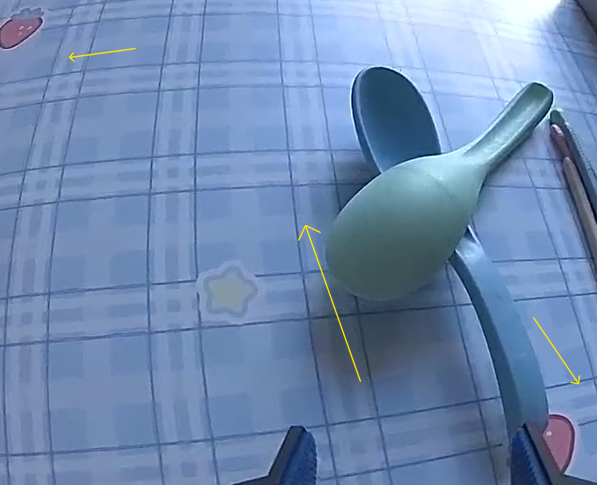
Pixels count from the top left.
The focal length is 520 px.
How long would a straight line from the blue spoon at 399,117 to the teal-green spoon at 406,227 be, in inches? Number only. 2.3
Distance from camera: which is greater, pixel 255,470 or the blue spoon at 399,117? blue spoon at 399,117
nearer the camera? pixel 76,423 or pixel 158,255 pixel 76,423
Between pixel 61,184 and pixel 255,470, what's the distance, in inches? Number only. 4.7
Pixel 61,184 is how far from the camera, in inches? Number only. 7.0
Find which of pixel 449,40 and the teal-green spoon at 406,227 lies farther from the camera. pixel 449,40
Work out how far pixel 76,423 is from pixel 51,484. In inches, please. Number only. 0.8
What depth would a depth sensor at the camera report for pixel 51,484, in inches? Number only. 5.1
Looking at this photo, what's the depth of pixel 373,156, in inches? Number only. 7.0
